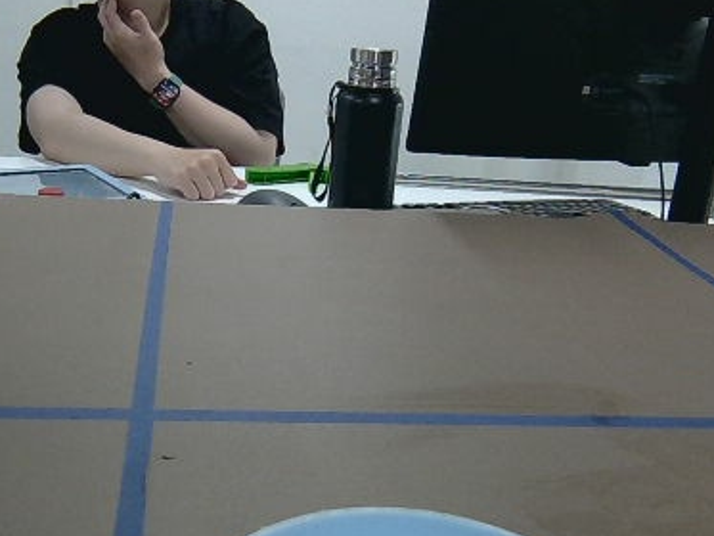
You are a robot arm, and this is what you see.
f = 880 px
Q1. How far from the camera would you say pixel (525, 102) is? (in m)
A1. approximately 0.904 meters

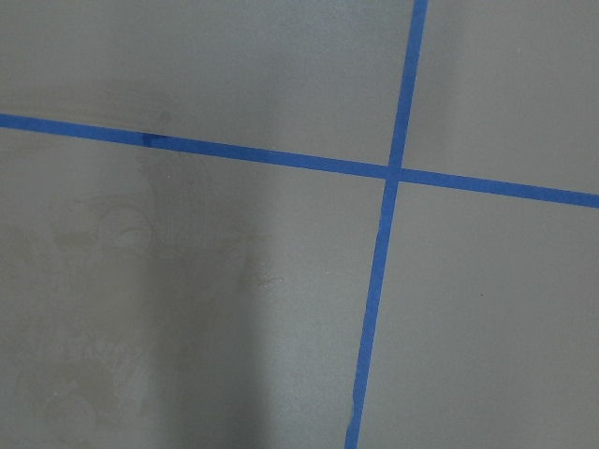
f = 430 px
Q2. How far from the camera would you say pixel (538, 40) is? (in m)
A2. approximately 0.320 meters

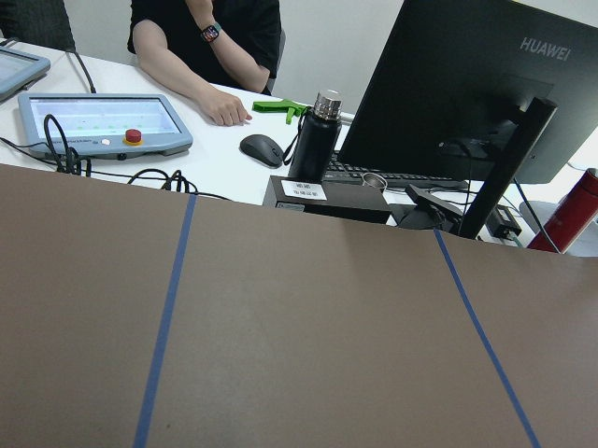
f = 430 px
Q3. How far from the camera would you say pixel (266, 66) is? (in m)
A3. approximately 1.314 meters

